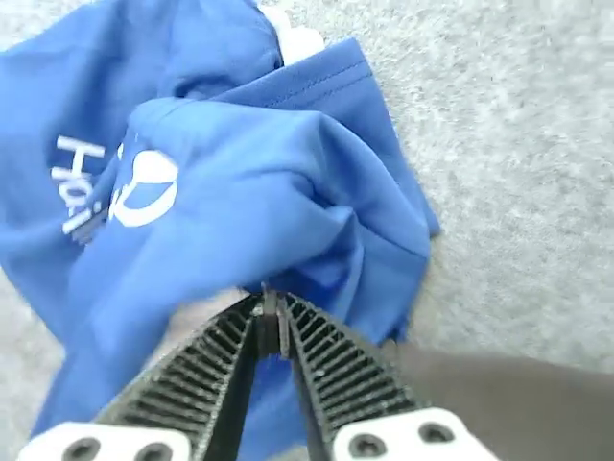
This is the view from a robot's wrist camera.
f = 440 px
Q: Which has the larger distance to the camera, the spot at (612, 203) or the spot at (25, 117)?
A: It's the spot at (612, 203).
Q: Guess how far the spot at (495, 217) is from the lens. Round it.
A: Depth: 0.20 m.
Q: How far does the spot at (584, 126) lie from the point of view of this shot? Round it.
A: The depth is 0.20 m.
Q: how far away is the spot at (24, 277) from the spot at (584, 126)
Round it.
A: Looks like 0.25 m.
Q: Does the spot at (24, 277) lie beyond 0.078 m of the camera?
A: yes
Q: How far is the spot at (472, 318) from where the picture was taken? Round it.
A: It's about 0.20 m away.
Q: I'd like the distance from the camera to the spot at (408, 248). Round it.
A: Around 0.17 m.
